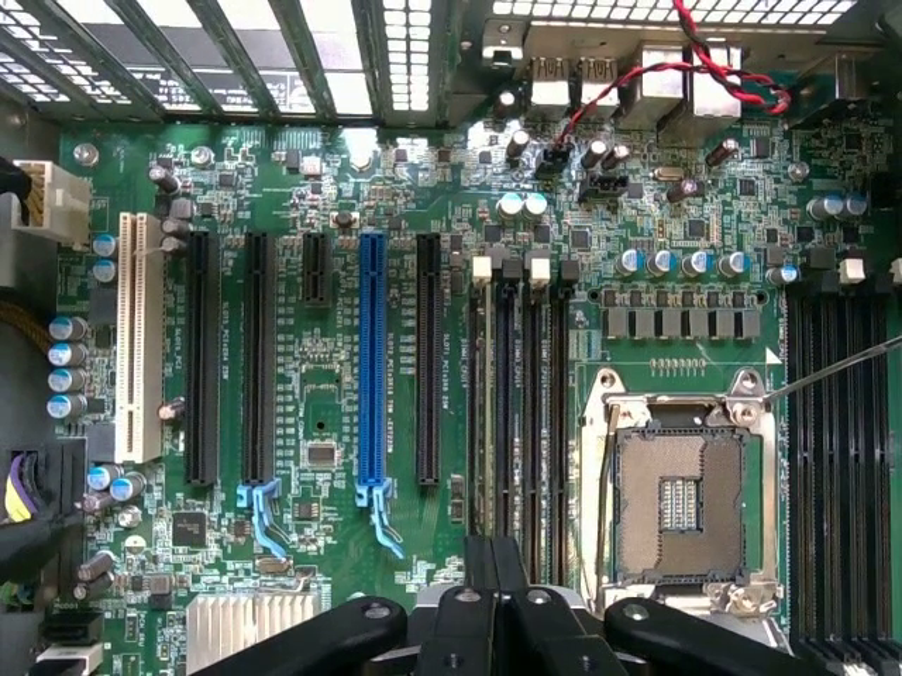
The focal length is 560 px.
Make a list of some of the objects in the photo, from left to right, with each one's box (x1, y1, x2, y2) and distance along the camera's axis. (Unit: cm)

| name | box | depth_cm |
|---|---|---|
| cylindrical capacitor | [47, 393, 87, 420] | 19.3 |
| cylindrical capacitor | [48, 315, 87, 341] | 19.4 |
| cylindrical capacitor | [48, 369, 86, 393] | 19.3 |
| cylindrical capacitor | [48, 342, 87, 368] | 19.3 |
| cylindrical capacitor | [72, 572, 114, 601] | 19.5 |
| cylindrical capacitor | [76, 551, 116, 583] | 19.6 |
| cylindrical capacitor | [86, 463, 124, 492] | 19.4 |
| cylindrical capacitor | [110, 472, 147, 501] | 19.4 |
| white PCI slot | [114, 213, 165, 463] | 19.0 |
| cylindrical capacitor | [148, 165, 180, 194] | 19.9 |
| black PCIe slot | [183, 231, 221, 486] | 19.9 |
| black PCIe slot | [241, 232, 278, 484] | 20.1 |
| blue PCIe slot | [355, 232, 403, 558] | 19.8 |
| black PCIe slot | [416, 234, 444, 487] | 20.2 |
| cylindrical capacitor | [506, 130, 530, 161] | 20.3 |
| cylindrical capacitor | [581, 139, 607, 170] | 20.3 |
| cylindrical capacitor | [665, 179, 699, 204] | 20.5 |
| cylindrical capacitor | [681, 251, 708, 277] | 20.8 |
| cylindrical capacitor | [705, 138, 740, 168] | 20.7 |
| cylindrical capacitor | [806, 194, 844, 221] | 21.1 |

